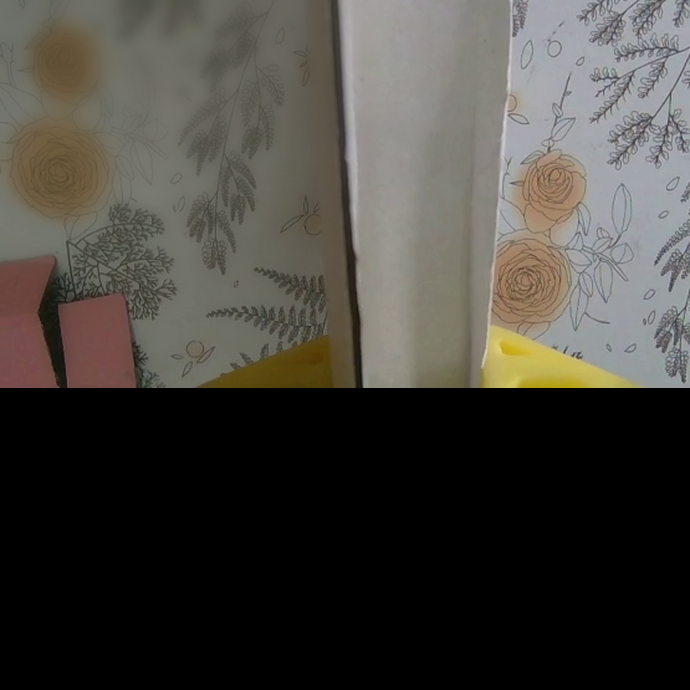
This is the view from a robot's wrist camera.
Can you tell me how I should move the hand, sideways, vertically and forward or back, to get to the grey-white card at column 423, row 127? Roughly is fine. 0 centimetres right, 5 centimetres up, 1 centimetre back
